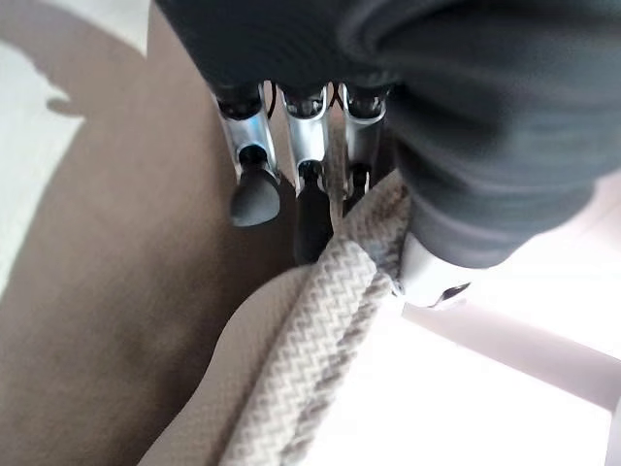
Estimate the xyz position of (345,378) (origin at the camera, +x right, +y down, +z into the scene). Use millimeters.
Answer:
(9, 41, 97)

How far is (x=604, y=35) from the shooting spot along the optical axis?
38mm

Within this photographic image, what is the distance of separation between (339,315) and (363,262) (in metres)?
0.02

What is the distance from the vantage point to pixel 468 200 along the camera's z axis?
0.07 m

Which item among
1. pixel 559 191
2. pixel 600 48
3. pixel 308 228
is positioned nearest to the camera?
pixel 600 48

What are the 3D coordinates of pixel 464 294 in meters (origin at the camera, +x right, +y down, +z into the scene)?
(0.050, 0.015, 0.103)

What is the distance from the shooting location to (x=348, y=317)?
100 millimetres

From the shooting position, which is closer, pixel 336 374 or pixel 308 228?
pixel 336 374

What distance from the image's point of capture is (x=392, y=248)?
104 millimetres

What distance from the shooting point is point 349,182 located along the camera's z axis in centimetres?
15.1

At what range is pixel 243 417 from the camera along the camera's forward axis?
0.309 ft

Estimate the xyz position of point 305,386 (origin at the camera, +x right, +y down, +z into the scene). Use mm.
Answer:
(-4, 43, 95)

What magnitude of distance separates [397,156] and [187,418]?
0.11 meters

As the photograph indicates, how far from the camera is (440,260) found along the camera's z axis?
3.56 inches

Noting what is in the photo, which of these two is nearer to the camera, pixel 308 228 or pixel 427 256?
pixel 427 256

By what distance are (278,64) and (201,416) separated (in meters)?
0.11

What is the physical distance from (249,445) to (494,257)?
8.7 cm

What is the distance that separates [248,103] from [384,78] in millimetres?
70

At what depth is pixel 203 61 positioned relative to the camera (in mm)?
77

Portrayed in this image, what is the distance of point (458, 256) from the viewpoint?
0.266ft

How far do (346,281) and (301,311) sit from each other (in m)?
0.02

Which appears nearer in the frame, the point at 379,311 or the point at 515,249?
the point at 515,249

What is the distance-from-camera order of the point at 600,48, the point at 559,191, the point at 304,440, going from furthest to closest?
the point at 304,440
the point at 559,191
the point at 600,48
